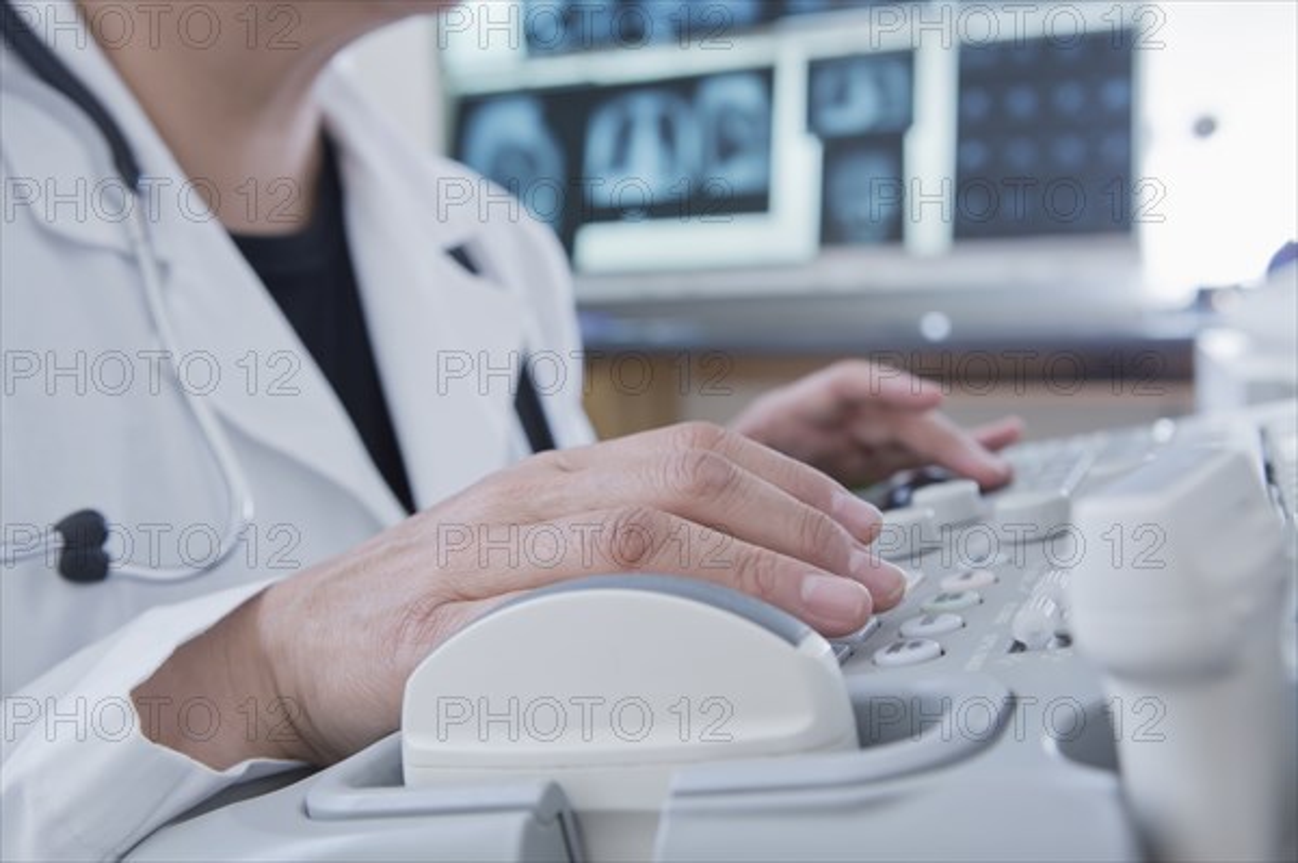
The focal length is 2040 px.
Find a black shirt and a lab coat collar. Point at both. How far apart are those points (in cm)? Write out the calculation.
Black shirt: at (334, 316), depth ≈ 81.6 cm
Lab coat collar: at (425, 303), depth ≈ 82.3 cm
Offset in the image plane ≈ 3.6 cm
Depth offset = 82.3 − 81.6 = 0.7 cm
Straight-line distance = √(offset in the image plane² + depth offset²) = √(3.6² + 0.7²) = 3.7 cm
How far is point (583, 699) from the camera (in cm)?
42.8
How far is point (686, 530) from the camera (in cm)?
48.6
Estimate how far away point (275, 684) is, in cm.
51.4
